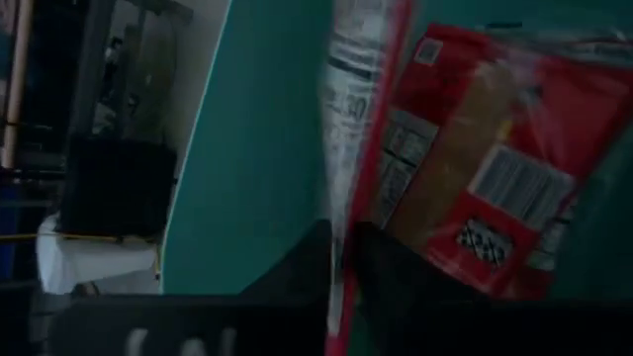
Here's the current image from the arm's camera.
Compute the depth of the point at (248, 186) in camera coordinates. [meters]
Its depth is about 0.201 m.
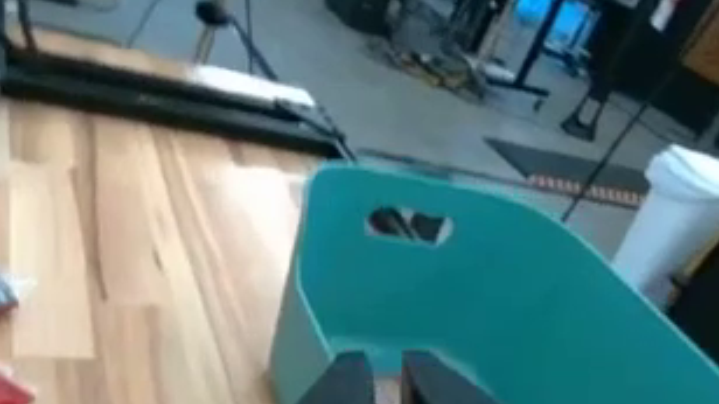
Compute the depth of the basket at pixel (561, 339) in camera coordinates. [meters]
Its depth is about 0.451 m.
